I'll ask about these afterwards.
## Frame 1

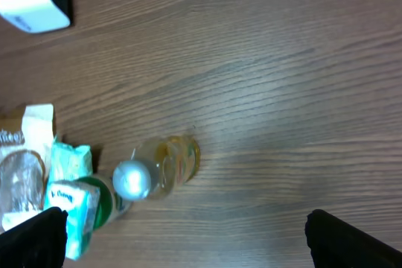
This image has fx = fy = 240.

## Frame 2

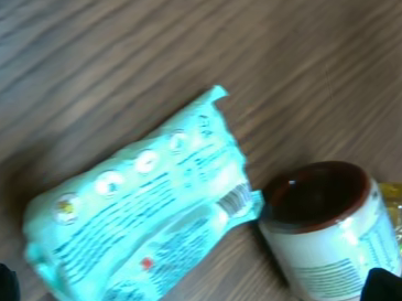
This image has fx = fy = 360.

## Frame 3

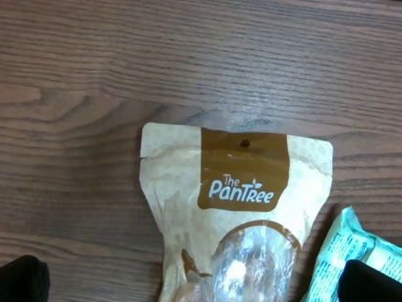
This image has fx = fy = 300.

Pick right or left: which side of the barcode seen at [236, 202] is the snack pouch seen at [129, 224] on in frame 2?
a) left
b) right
a
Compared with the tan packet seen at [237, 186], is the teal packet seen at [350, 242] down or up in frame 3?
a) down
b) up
a
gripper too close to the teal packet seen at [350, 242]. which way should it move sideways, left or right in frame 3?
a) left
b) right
a
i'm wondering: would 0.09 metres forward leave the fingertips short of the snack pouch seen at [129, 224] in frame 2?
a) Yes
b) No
b
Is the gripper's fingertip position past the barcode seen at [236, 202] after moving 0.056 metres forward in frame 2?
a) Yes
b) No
b
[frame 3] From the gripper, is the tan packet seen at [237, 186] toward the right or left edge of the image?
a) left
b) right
b
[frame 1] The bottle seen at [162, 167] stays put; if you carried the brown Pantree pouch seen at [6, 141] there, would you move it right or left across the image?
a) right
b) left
a
